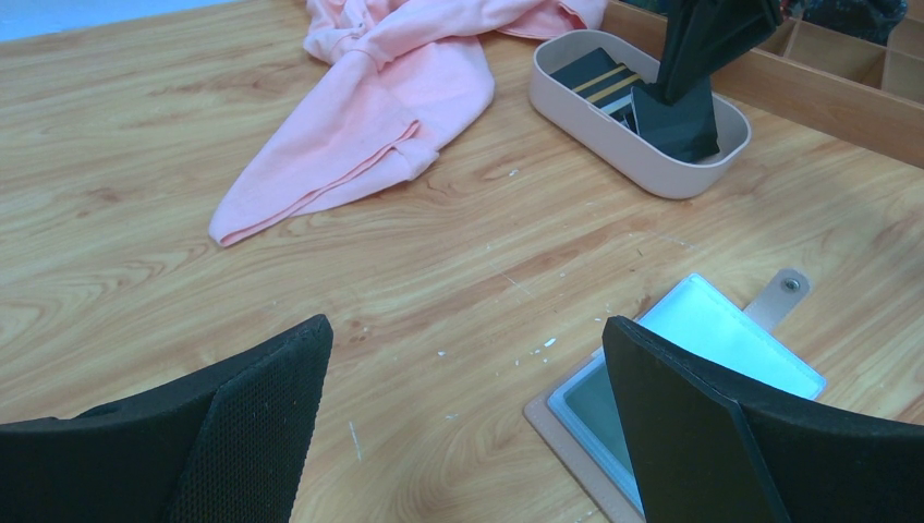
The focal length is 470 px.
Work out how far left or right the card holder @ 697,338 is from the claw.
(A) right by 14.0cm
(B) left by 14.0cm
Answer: (A)
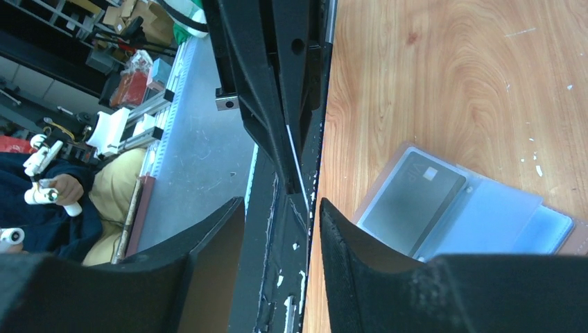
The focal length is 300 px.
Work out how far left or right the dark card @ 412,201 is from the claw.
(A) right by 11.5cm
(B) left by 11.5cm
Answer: (A)
